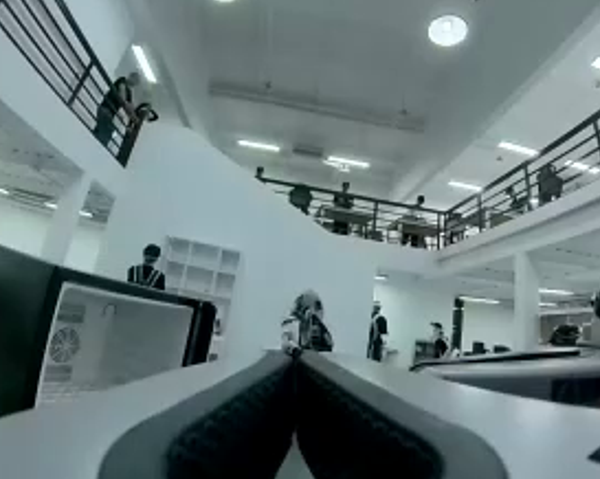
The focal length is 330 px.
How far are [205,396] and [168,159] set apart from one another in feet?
16.548

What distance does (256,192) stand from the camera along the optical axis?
4.845 metres

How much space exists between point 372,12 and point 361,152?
3240mm

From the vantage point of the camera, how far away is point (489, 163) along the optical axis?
610.5 cm

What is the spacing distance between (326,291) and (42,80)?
4277 mm

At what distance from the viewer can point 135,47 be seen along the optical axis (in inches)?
167.79

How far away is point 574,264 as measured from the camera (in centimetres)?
414.3

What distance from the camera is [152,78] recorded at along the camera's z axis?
4.892 meters

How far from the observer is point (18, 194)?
425.3 centimetres

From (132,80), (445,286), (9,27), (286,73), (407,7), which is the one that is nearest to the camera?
(9,27)

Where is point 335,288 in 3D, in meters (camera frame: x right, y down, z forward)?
(0.503, 0.716, 4.790)

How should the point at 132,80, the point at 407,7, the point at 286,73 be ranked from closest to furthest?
the point at 407,7
the point at 132,80
the point at 286,73

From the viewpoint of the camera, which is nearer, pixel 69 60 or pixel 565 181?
pixel 69 60

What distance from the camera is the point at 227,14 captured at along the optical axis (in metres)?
4.199

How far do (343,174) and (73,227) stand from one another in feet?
16.990

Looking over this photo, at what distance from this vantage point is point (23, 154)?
341.7cm

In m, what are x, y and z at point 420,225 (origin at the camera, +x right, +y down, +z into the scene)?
(2.375, -0.244, 6.355)

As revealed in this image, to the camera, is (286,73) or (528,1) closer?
(528,1)

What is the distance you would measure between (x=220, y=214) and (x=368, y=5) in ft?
11.683

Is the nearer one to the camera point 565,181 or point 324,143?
point 565,181

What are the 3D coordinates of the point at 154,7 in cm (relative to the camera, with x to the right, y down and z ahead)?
(-204.1, -319.1, 369.3)

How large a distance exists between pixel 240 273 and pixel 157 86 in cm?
361.7

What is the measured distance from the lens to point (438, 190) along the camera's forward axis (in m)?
6.928
